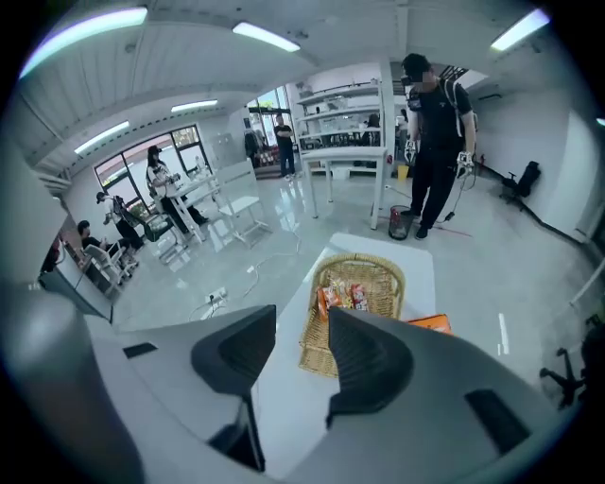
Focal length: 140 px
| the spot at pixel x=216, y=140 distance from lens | 400 cm. |
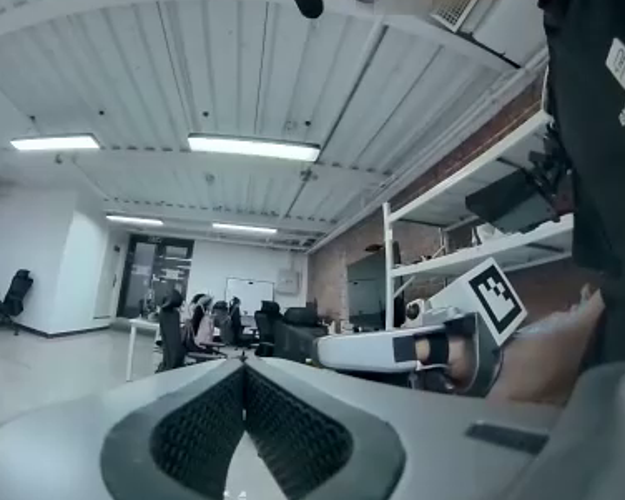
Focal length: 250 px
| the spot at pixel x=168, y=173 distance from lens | 307 cm. |
